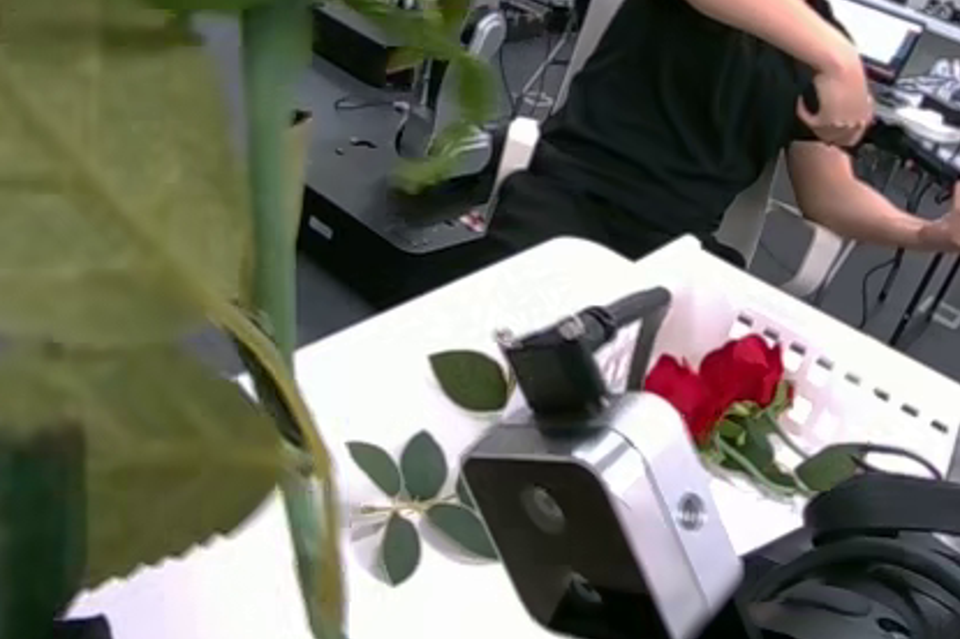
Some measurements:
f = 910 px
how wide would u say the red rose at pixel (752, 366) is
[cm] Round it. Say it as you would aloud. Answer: Five centimetres.
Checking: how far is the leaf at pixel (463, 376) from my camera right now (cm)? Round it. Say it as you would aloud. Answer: Seventy centimetres.
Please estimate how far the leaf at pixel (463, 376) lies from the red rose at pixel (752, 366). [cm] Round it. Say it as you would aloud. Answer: Twenty-three centimetres.
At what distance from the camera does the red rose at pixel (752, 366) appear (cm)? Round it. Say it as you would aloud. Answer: Seventy-two centimetres.
